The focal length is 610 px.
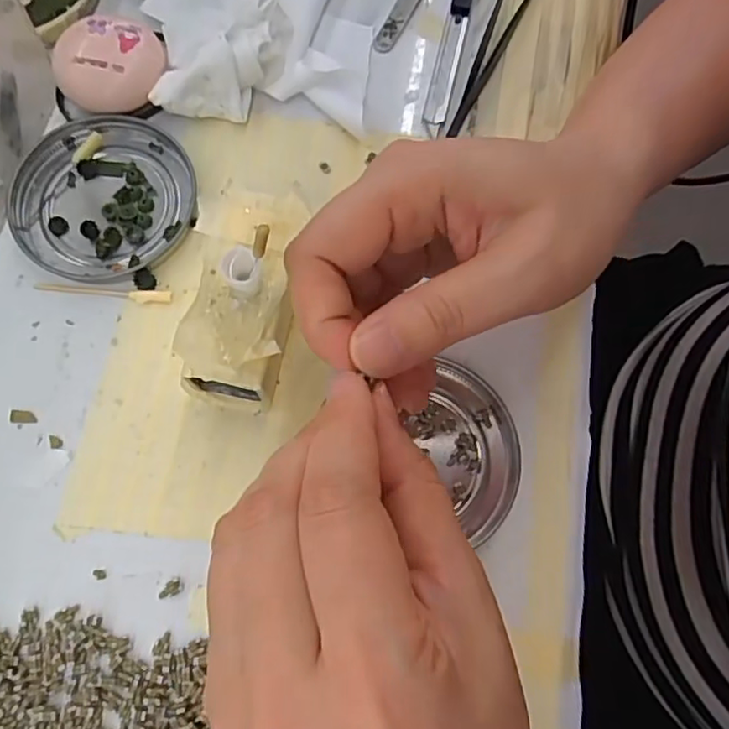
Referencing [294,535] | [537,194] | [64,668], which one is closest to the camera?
[294,535]

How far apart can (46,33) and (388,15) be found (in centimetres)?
16.6

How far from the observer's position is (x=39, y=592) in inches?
8.90

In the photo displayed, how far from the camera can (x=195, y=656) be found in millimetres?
221

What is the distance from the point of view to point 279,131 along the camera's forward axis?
28.9 centimetres

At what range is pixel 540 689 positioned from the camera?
22.5 centimetres

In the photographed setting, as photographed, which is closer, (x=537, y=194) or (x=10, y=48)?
(x=537, y=194)

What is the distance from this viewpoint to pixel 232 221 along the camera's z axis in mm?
237

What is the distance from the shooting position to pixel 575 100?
0.957 ft

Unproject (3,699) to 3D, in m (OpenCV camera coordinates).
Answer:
(-0.127, 0.118, 0.213)

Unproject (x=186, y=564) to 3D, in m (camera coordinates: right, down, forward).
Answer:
(-0.068, 0.076, 0.232)

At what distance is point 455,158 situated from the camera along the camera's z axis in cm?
17.5

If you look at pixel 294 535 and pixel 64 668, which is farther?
pixel 64 668

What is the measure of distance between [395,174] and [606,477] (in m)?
0.25

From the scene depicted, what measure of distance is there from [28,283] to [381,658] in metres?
0.23

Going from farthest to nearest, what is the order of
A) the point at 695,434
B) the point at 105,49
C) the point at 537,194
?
the point at 695,434, the point at 105,49, the point at 537,194

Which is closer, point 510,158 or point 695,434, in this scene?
point 510,158

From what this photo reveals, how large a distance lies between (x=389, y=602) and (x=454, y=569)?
0.132 feet

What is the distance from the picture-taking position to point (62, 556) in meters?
0.23

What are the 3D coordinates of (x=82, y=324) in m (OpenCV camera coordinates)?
(-0.120, -0.017, 0.257)

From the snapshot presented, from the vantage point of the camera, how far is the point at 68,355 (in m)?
0.25

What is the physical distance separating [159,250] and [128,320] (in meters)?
0.03

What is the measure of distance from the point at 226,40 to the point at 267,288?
0.12 meters
